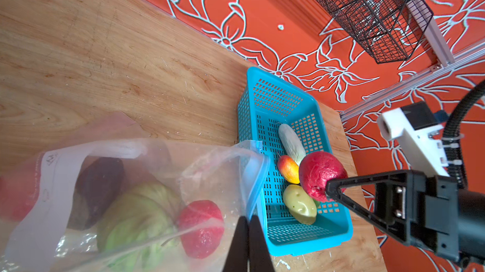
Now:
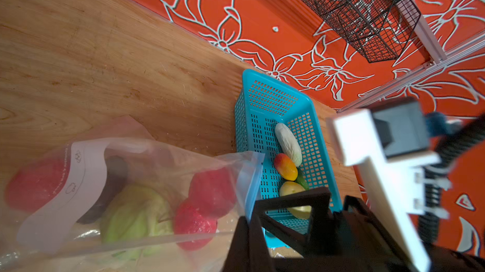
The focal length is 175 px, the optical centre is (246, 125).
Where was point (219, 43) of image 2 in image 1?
[222, 40]
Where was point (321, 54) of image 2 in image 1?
[327, 54]
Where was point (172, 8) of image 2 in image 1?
[175, 2]
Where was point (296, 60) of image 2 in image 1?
[300, 60]
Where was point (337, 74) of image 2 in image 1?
[342, 75]
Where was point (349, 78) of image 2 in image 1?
[353, 80]
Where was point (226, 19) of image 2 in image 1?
[230, 16]
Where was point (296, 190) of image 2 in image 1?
[301, 194]
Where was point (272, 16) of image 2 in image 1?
[278, 13]
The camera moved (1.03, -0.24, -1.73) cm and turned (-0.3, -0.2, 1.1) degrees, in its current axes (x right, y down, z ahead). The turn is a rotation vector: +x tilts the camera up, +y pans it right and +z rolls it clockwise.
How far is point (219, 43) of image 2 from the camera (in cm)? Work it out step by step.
In image 1: (222, 40)
Lens distortion: small, but non-square pixels can throw off triangulation
Estimated depth ≈ 58.2 cm
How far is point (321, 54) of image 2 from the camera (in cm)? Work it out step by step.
In image 1: (327, 54)
Lens distortion: small
With the camera's turn undone = (327, 54) rotated by (0.3, 0.2, -1.1) degrees = (327, 51)
Shift in x = 327 - 321 = 6 px, too small to triangulate
Estimated depth ≈ 63.4 cm
